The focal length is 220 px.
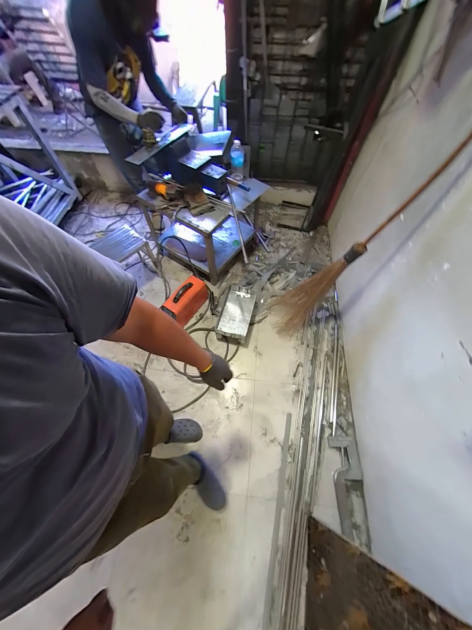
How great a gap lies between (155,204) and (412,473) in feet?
6.632

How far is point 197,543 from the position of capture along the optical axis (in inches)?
42.34

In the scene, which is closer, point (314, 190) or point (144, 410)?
point (144, 410)

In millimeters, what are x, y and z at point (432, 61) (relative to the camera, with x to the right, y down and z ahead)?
(755, -972, 859)

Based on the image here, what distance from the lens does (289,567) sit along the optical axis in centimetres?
105.2

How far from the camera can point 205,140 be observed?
165.0cm

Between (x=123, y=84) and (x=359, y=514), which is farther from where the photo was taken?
(x=123, y=84)

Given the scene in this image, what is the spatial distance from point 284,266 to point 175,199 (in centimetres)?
97.5

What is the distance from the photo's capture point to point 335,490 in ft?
4.017

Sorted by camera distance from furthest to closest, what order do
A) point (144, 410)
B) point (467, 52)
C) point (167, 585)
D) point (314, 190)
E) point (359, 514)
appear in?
point (314, 190)
point (359, 514)
point (167, 585)
point (467, 52)
point (144, 410)

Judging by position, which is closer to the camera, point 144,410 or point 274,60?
point 144,410

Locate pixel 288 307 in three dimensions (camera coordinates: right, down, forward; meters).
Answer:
(0.377, -0.052, 1.598)

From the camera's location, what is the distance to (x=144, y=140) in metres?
1.254

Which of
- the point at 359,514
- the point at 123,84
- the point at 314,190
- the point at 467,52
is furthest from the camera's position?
the point at 314,190

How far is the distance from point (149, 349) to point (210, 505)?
108.1 centimetres

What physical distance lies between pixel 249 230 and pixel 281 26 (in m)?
1.036

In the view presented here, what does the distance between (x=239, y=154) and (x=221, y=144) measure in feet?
1.228

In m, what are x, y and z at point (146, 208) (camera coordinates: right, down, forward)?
(-0.831, -0.984, 2.071)

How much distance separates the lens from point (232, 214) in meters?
1.454

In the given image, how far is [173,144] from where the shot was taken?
1.273 m

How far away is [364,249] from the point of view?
104.3 cm

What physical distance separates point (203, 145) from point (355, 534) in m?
2.598

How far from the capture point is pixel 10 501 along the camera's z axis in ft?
0.732
